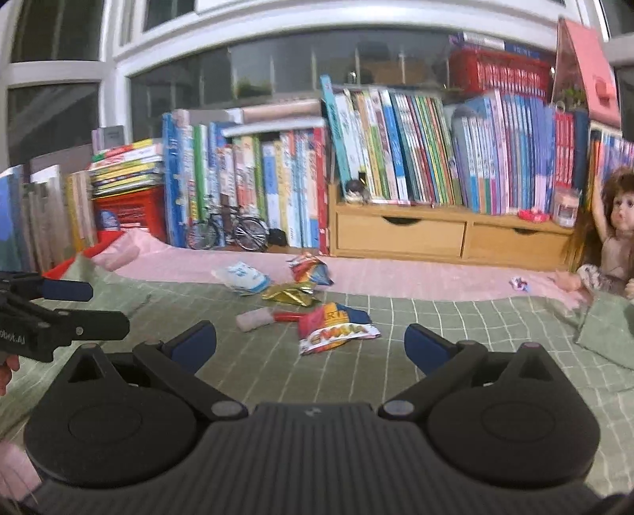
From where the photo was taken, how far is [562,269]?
1.369 feet

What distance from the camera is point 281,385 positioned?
0.819 feet

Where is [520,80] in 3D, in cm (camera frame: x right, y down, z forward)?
(40.0, -33.0, 39.1)

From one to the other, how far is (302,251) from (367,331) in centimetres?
29.4

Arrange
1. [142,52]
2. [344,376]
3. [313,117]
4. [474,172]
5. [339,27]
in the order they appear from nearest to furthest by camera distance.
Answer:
1. [344,376]
2. [474,172]
3. [313,117]
4. [339,27]
5. [142,52]

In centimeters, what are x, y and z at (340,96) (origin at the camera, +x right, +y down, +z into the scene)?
(5.2, -28.6, 49.3)

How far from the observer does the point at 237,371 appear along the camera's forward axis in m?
0.265

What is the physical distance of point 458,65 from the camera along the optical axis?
45.8 centimetres

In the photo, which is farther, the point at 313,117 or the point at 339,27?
the point at 339,27

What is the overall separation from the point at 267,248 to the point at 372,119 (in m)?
0.325

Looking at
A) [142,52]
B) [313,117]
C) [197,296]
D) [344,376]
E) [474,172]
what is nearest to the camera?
[344,376]

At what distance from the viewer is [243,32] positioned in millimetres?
588

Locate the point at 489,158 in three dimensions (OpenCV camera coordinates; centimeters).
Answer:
(30.6, -16.0, 42.7)

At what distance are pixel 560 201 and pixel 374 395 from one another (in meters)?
0.500

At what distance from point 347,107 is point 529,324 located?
0.465 m

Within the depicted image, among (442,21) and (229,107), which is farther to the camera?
(229,107)

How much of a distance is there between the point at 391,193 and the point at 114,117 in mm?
894

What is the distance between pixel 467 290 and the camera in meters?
0.387

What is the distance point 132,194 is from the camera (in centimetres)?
54.6

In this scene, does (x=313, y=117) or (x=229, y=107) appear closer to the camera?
(x=313, y=117)

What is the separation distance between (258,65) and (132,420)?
2.848 feet

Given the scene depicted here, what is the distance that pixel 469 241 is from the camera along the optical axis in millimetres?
472

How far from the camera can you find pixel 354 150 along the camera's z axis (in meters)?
0.523
